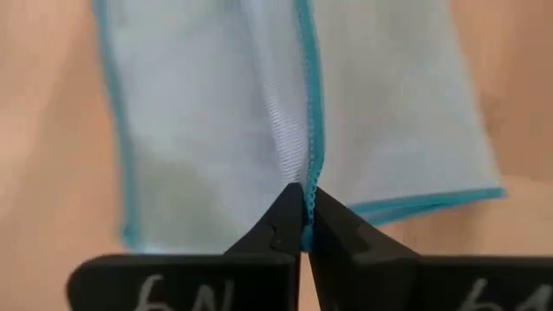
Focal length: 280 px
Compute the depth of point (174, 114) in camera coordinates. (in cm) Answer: 17.7
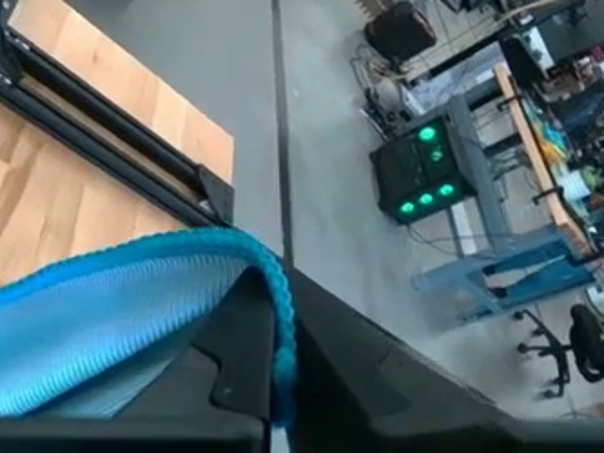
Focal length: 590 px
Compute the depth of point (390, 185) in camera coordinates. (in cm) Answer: 355.1
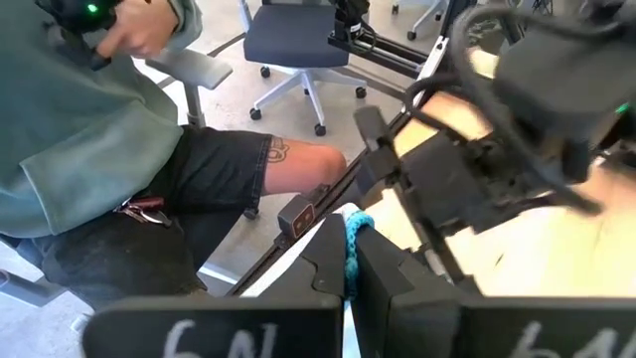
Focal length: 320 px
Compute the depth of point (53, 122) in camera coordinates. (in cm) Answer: 56.1
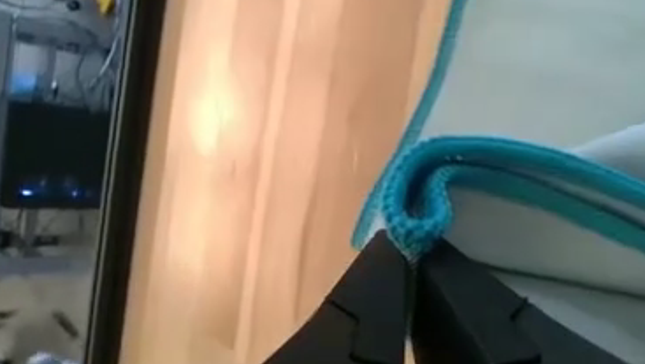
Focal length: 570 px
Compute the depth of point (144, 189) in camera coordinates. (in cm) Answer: 39.8
